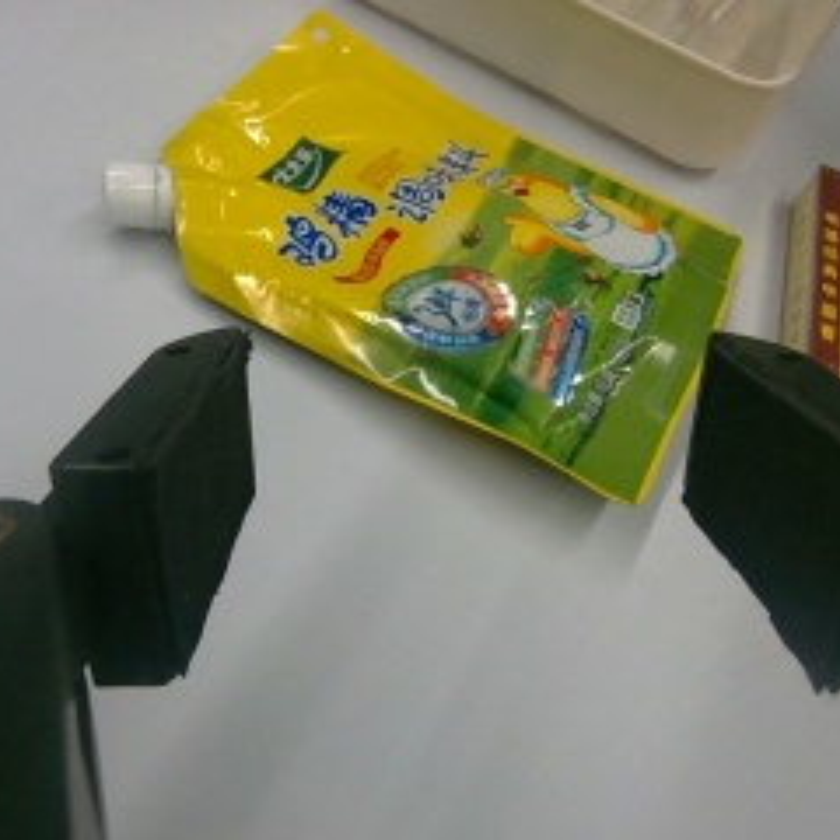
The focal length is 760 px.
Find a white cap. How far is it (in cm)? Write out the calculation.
Position in the image: (138, 183)
Endpoints: (106, 196), (173, 196)
Size in pixels = 173 - 106 = 67 px
Real size ~ 2.0 cm
Distance from the camera = focal length * real size / size in pixels = 760 * 2.0 / 67 = 22.7 cm
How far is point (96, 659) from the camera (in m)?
0.080
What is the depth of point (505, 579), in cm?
21.3
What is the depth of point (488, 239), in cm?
25.9
